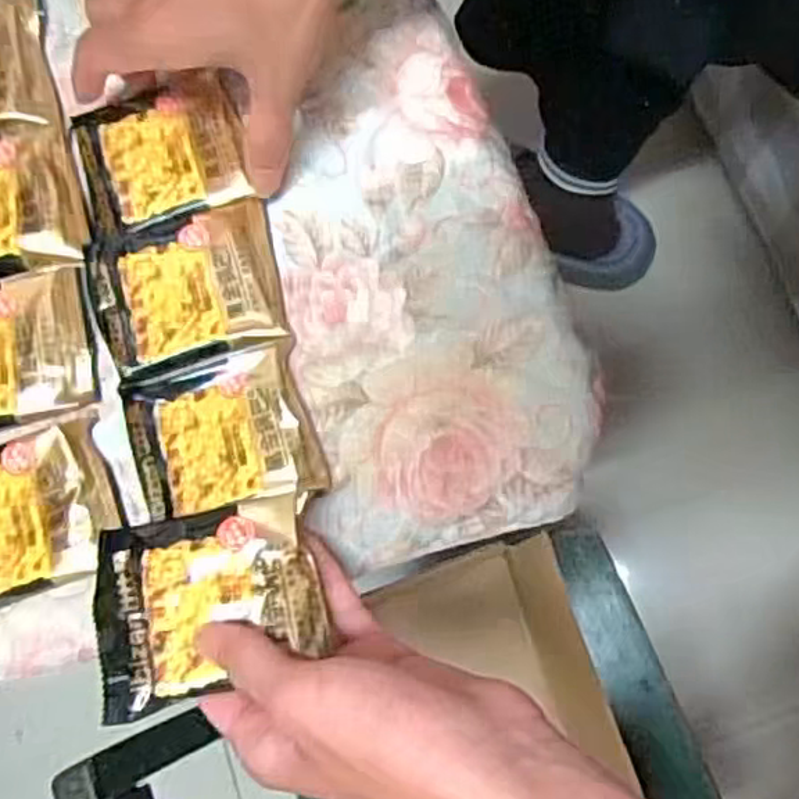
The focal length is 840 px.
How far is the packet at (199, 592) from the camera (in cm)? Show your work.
Edges: (95, 632), (325, 593)
Actual size ≈ 9.5 cm
Apparent size = √((325 - 95)² + (632 - 593)²) = 233 px
Depth = focal length · actual size / apparent size = 840 · 9.5 / 233 = 34.2 cm
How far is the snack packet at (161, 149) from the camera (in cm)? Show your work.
Edges: (84, 182), (242, 131)
Actual size ≈ 8.5 cm
Apparent size = √((242 - 84)² + (182 - 131)²) = 166 px
Depth = focal length · actual size / apparent size = 840 · 8.5 / 166 = 43.0 cm
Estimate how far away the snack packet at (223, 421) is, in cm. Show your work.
Edges: (128, 453), (309, 417)
Actual size ≈ 8.6 cm
Apparent size = √((309 - 128)² + (453 - 417)²) = 185 px
Depth = focal length · actual size / apparent size = 840 · 8.6 / 185 = 39.0 cm
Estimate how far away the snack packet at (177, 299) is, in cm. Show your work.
Edges: (95, 315), (277, 261)
Actual size ≈ 9.2 cm
Apparent size = √((277 - 95)² + (315 - 261)²) = 190 px
Depth = focal length · actual size / apparent size = 840 · 9.2 / 190 = 40.7 cm
